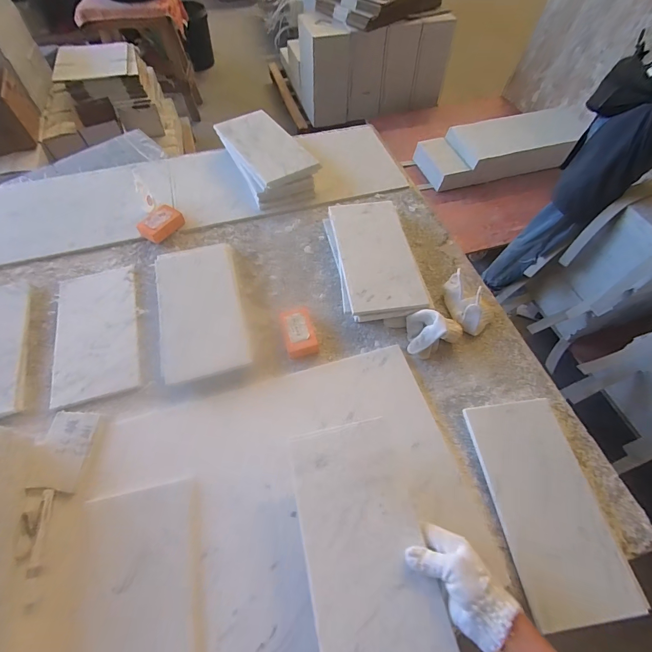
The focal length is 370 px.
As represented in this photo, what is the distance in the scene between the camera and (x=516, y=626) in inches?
15.40

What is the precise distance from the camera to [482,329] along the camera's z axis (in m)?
0.747

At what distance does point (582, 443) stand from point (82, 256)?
1.096 m

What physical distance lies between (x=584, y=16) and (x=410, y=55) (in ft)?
2.869

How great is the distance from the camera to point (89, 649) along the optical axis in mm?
467

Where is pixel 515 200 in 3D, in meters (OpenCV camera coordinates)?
(0.978, -0.648, 1.889)

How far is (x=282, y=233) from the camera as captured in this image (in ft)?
2.894

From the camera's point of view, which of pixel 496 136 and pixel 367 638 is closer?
pixel 367 638

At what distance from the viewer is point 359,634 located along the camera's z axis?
42.0 cm

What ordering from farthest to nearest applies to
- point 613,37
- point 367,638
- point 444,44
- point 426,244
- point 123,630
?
point 444,44, point 613,37, point 426,244, point 123,630, point 367,638

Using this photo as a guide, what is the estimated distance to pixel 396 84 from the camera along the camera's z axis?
7.506 feet

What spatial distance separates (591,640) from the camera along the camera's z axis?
4.172 ft

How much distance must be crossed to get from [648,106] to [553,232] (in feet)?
1.348

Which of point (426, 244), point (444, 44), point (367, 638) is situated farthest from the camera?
point (444, 44)

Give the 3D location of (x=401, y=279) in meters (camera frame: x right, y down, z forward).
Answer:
(0.154, -0.096, 0.747)

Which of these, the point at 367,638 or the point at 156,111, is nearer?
the point at 367,638

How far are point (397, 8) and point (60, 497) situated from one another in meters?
2.497

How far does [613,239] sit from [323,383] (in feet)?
3.815

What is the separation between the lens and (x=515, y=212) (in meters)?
1.847

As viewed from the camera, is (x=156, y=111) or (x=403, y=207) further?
(x=156, y=111)

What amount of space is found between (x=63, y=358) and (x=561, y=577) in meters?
0.898

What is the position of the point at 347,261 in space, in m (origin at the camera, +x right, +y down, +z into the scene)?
(0.045, -0.135, 0.769)

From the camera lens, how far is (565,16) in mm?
1943
